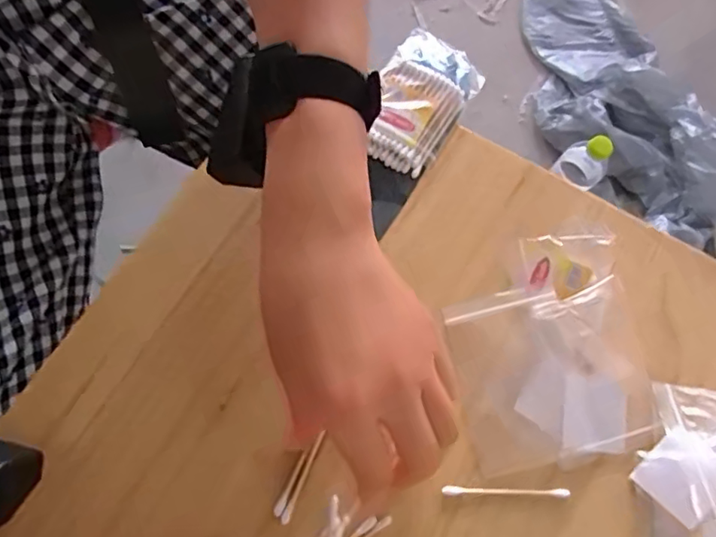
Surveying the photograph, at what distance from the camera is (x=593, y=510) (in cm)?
30.1

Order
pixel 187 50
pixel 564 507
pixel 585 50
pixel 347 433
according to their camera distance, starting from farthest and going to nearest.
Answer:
pixel 585 50 → pixel 187 50 → pixel 564 507 → pixel 347 433

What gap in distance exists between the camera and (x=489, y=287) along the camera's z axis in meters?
0.341

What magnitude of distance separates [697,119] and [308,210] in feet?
2.766

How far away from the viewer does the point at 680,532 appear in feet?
0.938

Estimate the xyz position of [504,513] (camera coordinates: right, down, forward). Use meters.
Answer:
(0.081, 0.135, 0.301)

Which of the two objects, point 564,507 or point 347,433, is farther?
point 564,507

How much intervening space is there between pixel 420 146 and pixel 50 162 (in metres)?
0.276

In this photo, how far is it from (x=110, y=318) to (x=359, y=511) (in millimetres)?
185

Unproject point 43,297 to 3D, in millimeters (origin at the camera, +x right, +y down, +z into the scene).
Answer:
(-220, 20, 406)

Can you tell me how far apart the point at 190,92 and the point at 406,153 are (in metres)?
0.178

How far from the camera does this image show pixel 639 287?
1.108 feet

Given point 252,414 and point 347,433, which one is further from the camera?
point 252,414

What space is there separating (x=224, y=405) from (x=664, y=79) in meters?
0.924

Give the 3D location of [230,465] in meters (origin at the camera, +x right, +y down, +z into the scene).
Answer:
(-0.070, 0.108, 0.312)

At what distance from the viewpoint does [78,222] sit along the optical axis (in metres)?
0.445

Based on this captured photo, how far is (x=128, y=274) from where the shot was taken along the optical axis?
0.358 m

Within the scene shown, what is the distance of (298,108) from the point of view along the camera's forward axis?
25.7 cm

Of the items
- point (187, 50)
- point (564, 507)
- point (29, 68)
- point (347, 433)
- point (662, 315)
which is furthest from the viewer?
point (187, 50)

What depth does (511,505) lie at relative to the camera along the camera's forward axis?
302 millimetres

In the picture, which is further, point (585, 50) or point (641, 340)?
point (585, 50)

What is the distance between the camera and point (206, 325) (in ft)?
1.094

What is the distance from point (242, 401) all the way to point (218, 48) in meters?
0.264
